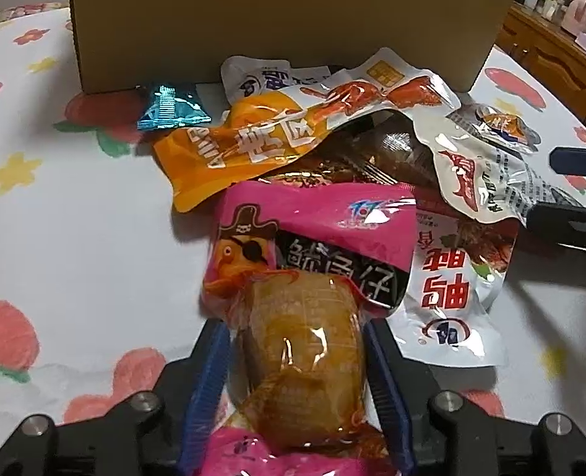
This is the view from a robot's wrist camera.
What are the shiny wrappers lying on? The wrappers are lying on a white tablecloth.
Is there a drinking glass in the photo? No, there is no drinking glass in the photo.
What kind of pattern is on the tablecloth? Red and yellow floral print
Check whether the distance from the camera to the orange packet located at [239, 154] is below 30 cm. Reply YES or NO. YES
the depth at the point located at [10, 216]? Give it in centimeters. 13.8 cm
